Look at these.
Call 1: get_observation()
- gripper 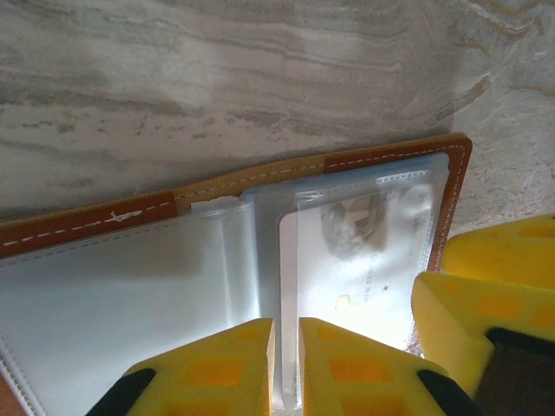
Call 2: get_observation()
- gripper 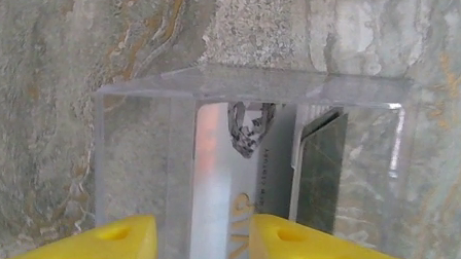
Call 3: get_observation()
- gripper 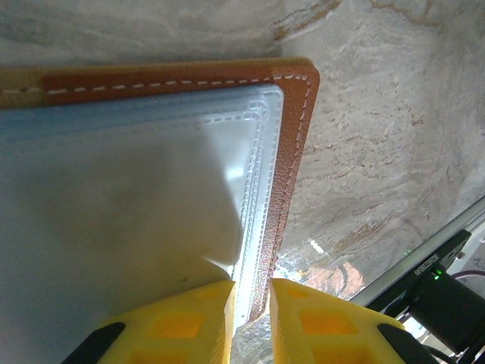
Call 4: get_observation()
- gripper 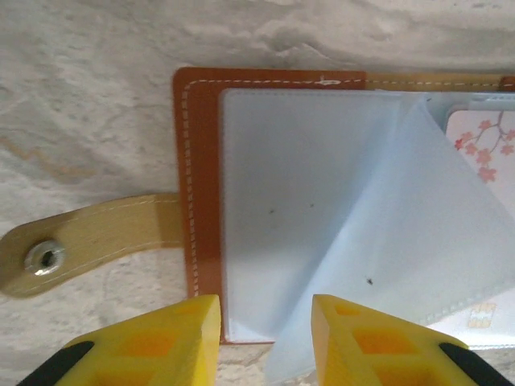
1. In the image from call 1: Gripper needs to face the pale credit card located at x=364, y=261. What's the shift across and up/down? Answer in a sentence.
In its own frame, the gripper should go toward the pale credit card located at x=364, y=261 by 0.025 m right and 0.008 m up.
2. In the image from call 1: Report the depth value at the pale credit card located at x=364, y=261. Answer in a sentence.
The camera depth at the pale credit card located at x=364, y=261 is 0.111 m.
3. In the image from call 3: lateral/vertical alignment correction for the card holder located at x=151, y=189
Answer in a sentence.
The alignment correction needed for the card holder located at x=151, y=189 in the gripper's frame is 0.021 m left and 0.043 m up.
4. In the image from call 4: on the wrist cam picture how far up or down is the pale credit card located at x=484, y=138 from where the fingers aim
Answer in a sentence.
The up/down move of the end effector in its own frame that lines it up with the pale credit card located at x=484, y=138 is 0.045 m up.
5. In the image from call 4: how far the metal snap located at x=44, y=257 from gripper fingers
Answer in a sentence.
The metal snap located at x=44, y=257 lies roughly 0.089 m from the fingertips.
